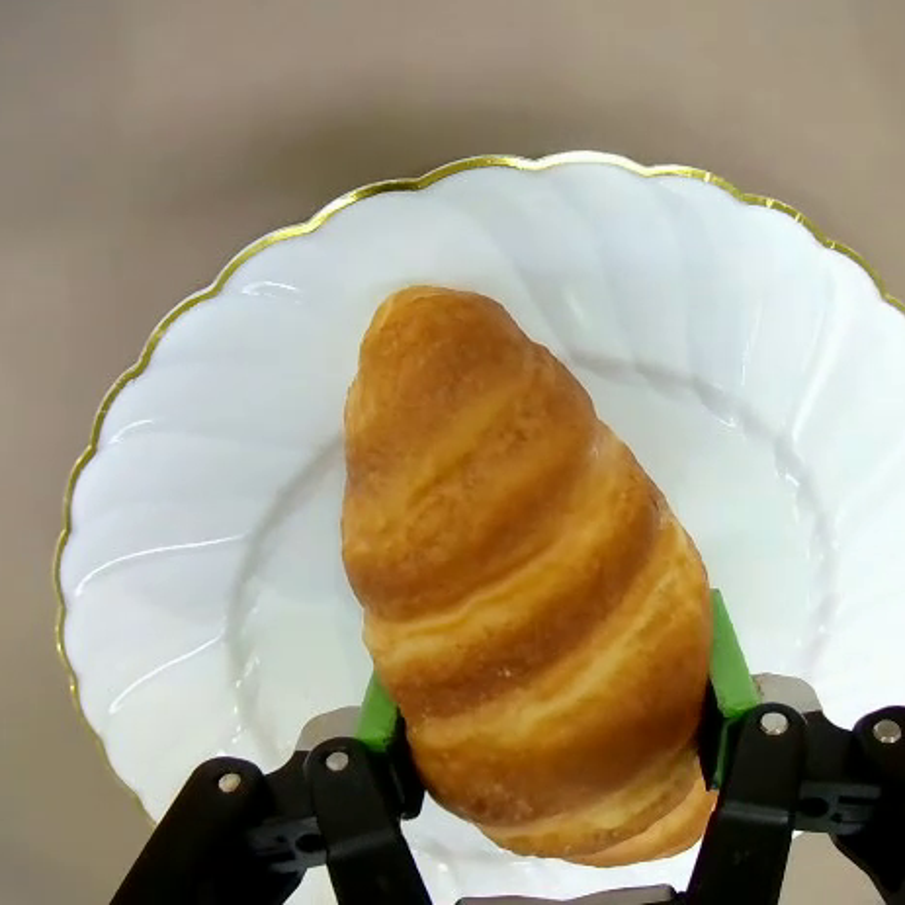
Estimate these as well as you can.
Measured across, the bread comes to 5.6cm.
